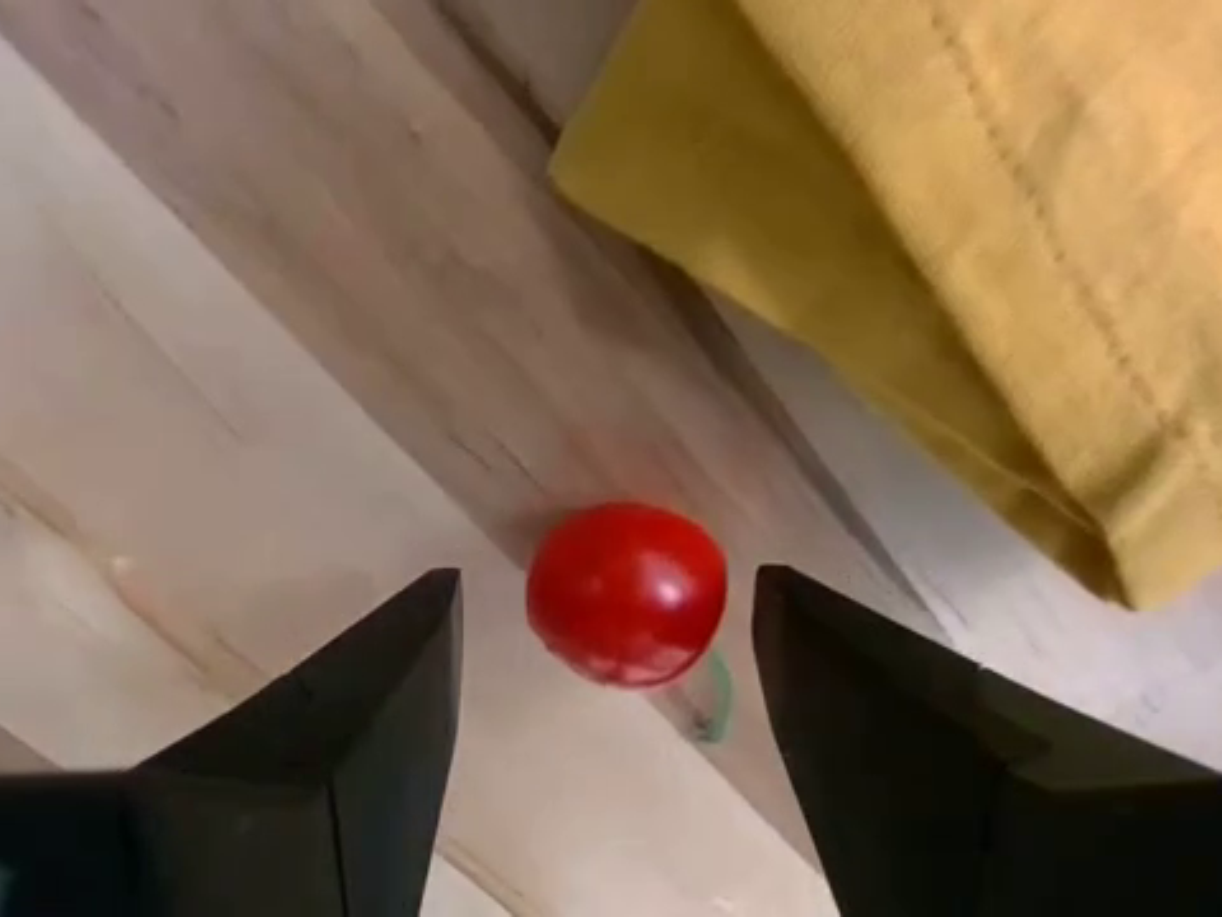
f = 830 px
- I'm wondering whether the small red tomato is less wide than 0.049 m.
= yes
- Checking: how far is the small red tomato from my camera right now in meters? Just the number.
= 0.101
